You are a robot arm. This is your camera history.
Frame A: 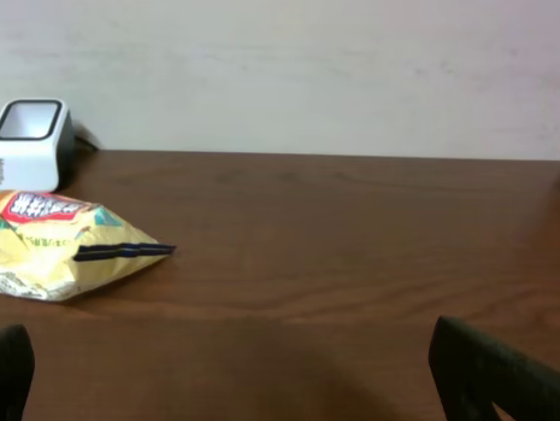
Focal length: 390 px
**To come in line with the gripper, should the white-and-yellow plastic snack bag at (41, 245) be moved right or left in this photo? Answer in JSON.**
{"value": "right"}

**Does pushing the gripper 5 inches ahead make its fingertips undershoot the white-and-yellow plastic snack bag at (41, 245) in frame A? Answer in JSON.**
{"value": true}

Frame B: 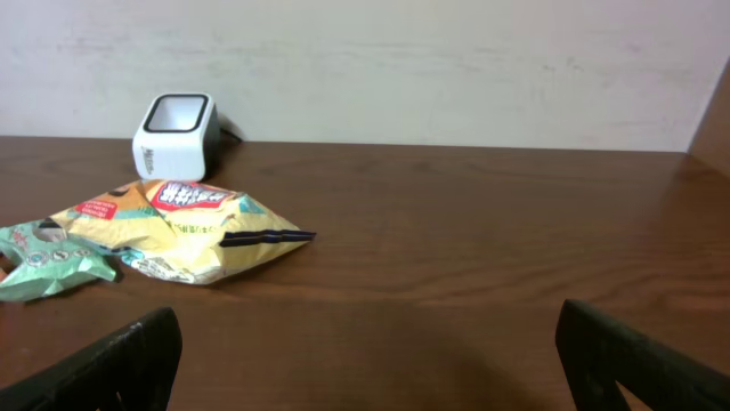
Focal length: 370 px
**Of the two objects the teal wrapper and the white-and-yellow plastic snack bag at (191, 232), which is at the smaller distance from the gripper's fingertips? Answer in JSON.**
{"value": "white-and-yellow plastic snack bag"}

